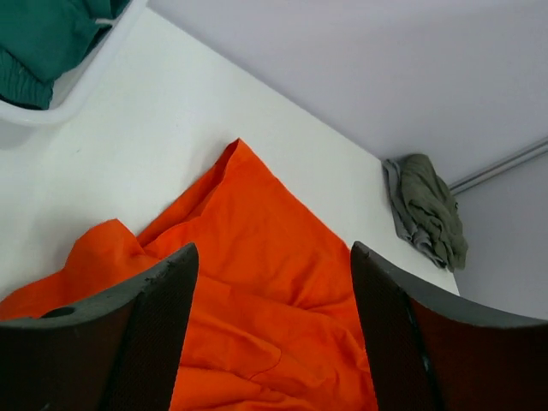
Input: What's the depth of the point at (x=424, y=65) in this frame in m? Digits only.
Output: 0.668
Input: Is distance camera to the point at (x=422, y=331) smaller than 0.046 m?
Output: no
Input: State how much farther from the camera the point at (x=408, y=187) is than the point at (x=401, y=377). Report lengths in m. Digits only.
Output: 0.698
